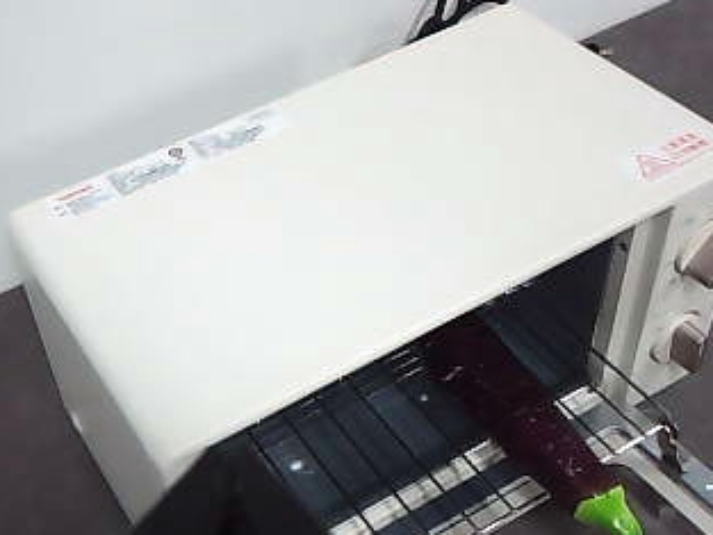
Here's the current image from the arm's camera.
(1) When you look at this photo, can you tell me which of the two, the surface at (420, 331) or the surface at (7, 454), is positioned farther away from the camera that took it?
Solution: the surface at (7, 454)
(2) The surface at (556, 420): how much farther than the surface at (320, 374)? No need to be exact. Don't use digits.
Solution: nine centimetres
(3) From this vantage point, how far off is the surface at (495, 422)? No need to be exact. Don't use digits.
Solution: fifty-eight centimetres
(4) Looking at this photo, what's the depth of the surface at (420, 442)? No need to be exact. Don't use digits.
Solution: sixty-four centimetres
